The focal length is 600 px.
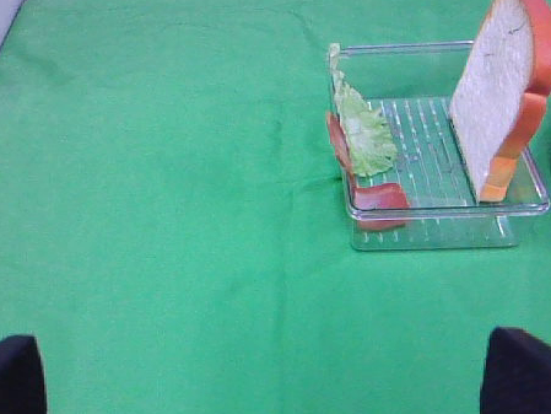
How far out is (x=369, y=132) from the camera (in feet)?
1.700

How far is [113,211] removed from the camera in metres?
0.473

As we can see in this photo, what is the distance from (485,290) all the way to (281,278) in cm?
14.0

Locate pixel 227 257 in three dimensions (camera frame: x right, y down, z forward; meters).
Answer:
(-0.035, 0.037, 0.442)

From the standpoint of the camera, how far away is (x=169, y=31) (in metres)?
0.634

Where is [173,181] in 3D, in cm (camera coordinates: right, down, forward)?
(-8.3, -2.1, 49.4)

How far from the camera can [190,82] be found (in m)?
0.577

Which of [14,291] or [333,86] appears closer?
[14,291]

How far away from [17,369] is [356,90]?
48.2cm

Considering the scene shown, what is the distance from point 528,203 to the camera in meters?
0.428

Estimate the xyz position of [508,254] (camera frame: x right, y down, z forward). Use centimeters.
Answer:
(16.7, 3.4, 44.0)

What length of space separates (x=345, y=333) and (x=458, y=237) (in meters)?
0.110

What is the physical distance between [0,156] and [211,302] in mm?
240

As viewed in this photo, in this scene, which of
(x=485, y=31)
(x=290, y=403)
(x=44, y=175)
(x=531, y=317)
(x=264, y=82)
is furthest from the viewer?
(x=264, y=82)

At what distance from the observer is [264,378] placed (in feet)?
1.247

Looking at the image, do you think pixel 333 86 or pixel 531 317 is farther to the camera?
pixel 333 86

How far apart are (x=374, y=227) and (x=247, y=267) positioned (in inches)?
3.74

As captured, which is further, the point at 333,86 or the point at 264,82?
the point at 264,82

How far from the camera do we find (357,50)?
1.731 feet

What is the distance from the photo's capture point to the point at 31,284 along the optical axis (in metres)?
0.429

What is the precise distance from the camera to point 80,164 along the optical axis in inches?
20.00

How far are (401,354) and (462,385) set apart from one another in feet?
0.129

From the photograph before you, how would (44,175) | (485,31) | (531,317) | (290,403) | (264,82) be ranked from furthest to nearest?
(264,82), (44,175), (485,31), (531,317), (290,403)
